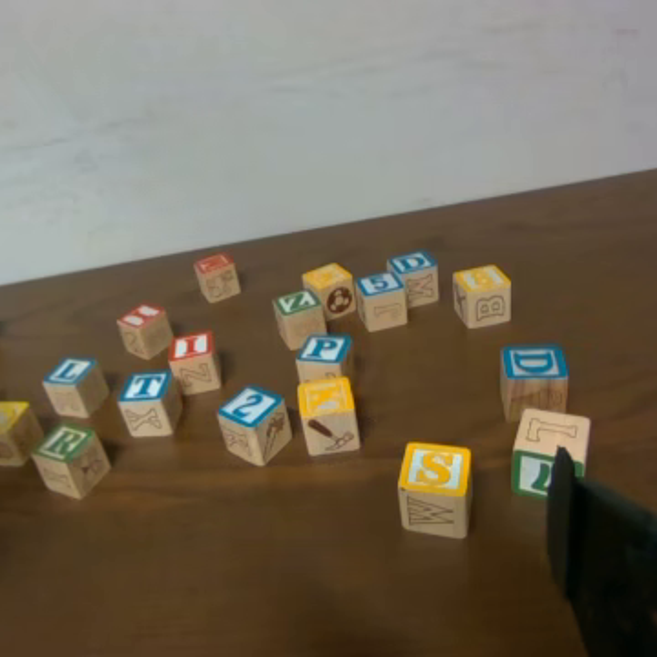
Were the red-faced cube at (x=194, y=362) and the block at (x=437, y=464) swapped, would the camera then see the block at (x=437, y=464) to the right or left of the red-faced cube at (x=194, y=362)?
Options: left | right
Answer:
left
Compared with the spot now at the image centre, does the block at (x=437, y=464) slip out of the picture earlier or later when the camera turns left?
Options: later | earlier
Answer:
earlier
